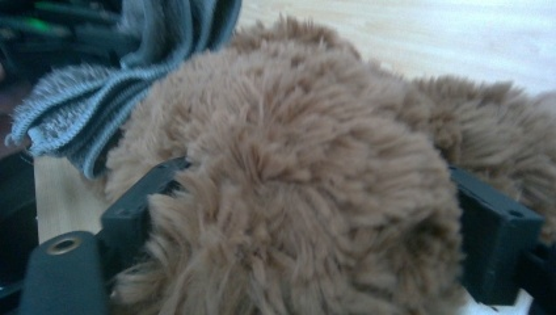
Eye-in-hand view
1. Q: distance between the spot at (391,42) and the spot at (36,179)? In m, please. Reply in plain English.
The 3D distance between the spot at (391,42) and the spot at (36,179) comes to 0.436 meters.
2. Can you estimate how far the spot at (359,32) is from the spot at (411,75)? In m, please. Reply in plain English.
Straight-line distance, the spot at (411,75) to the spot at (359,32): 0.097 meters.
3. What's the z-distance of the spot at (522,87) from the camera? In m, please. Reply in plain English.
The distance between the lens and the spot at (522,87) is 0.192 meters.
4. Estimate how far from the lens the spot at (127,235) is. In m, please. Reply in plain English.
Looking through the camera, the spot at (127,235) is about 0.062 meters away.
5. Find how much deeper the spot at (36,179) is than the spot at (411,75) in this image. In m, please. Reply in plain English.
In this image, the spot at (36,179) is behind the spot at (411,75) by roughly 0.112 meters.
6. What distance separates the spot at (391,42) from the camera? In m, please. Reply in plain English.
Looking through the camera, the spot at (391,42) is about 0.274 meters away.
